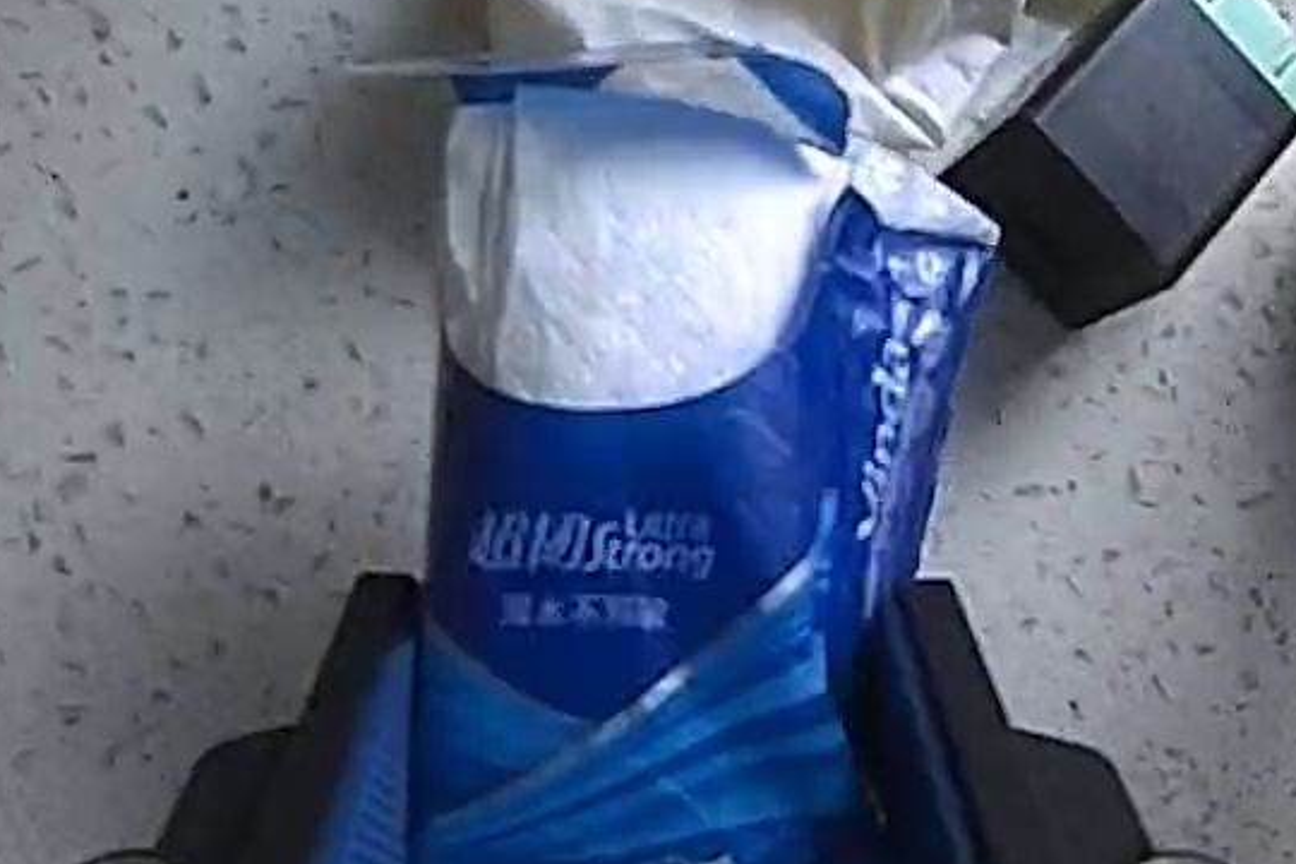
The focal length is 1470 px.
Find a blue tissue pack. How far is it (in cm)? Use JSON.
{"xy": [694, 303], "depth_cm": 11.2}
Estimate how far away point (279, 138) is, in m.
0.171
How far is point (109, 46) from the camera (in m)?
0.170
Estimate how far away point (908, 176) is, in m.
0.125
